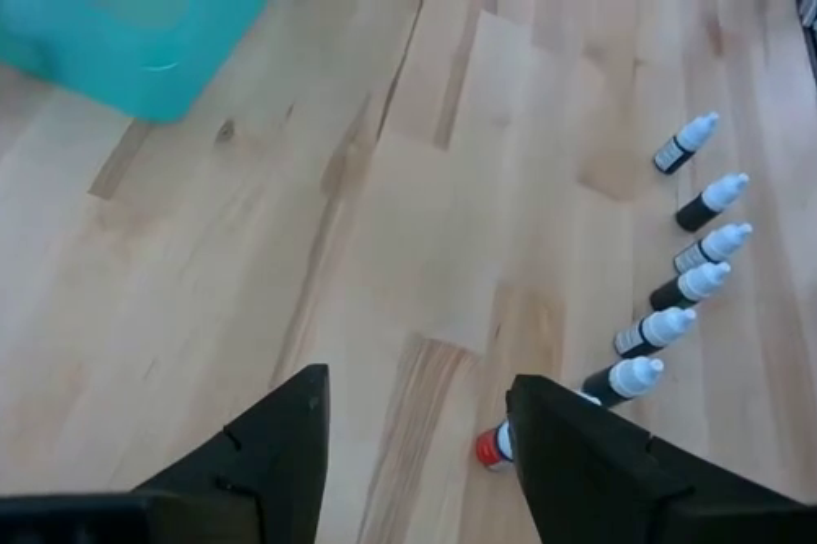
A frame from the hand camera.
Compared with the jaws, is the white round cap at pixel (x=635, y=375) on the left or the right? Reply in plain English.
It's right for the white round cap at pixel (x=635, y=375).
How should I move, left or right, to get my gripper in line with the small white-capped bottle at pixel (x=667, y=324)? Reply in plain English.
The answer is right.
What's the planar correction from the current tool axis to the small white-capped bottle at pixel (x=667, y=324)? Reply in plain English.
To line the gripper up with the small white-capped bottle at pixel (x=667, y=324) in its own frame, it should move 13.8 centimeters right and 4.9 centimeters down.
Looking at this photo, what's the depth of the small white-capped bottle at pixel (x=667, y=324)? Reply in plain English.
Maybe 26.7 centimeters.
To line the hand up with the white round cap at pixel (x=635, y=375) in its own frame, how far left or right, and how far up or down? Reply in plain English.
The sideways and vertical offset from the gripper's axis to the white round cap at pixel (x=635, y=375) is 11.1 centimeters right and 6.3 centimeters down.
